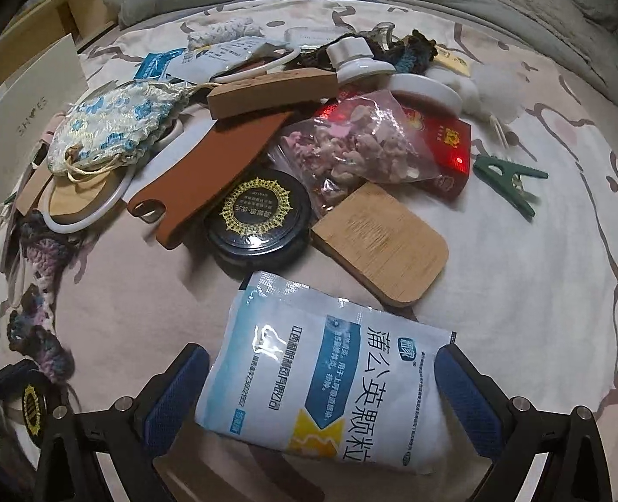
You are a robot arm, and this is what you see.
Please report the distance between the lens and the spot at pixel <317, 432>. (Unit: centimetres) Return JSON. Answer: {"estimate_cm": 7.8}
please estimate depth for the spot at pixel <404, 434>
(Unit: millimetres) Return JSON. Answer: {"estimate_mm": 79}
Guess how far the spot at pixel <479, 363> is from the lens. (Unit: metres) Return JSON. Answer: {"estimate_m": 0.093}
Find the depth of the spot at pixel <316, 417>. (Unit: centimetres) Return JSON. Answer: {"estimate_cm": 8.0}
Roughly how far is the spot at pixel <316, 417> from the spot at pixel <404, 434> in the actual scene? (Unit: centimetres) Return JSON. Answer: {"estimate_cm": 3.6}
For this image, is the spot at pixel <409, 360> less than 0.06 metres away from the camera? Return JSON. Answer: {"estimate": false}
